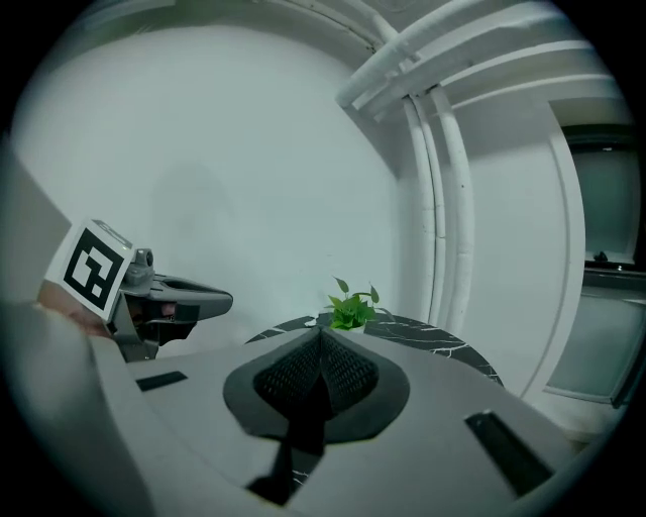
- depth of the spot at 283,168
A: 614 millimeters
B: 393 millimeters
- A: 614 millimeters
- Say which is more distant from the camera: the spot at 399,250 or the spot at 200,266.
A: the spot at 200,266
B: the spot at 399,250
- B: the spot at 399,250
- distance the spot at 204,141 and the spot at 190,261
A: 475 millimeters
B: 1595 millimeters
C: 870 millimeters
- A: 475 millimeters
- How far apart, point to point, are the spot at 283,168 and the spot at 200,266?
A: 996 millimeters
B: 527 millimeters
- B: 527 millimeters
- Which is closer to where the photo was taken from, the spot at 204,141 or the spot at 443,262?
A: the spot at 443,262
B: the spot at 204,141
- B: the spot at 204,141
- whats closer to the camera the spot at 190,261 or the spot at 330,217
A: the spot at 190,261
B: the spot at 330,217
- A: the spot at 190,261
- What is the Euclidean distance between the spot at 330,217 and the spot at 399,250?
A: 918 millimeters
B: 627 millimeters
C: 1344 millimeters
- B: 627 millimeters
